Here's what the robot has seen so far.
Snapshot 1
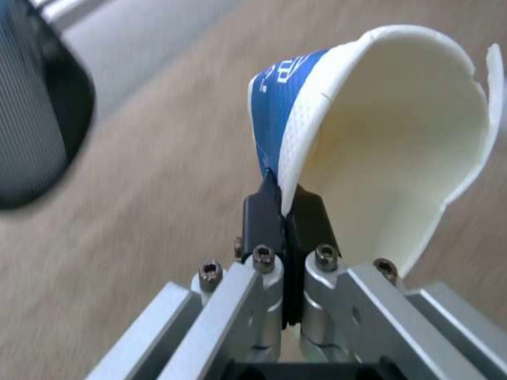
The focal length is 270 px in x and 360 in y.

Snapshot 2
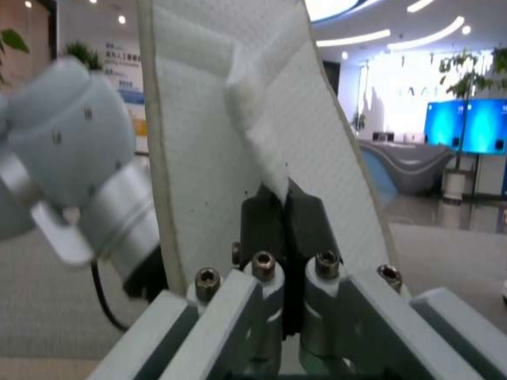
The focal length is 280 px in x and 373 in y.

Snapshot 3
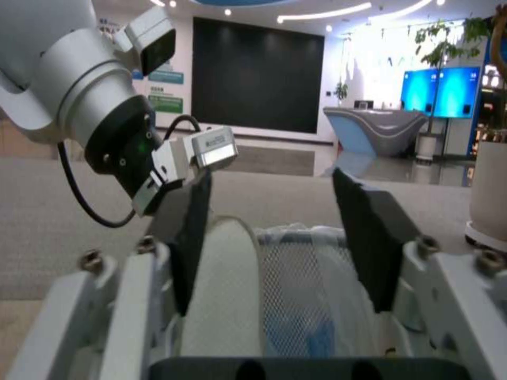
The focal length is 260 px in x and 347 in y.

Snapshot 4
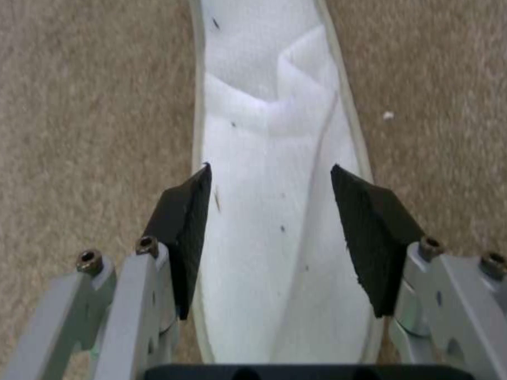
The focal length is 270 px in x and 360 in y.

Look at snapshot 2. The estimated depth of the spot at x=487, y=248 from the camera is 218.3 cm.
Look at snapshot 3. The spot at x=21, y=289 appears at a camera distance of 86.8 cm.
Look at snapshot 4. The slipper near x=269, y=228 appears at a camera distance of 17.1 cm.
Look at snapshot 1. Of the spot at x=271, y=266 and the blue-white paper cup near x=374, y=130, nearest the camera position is the spot at x=271, y=266.
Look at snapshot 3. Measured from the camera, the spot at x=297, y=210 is 175.8 cm away.
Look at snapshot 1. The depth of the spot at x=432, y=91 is 13.4 cm.
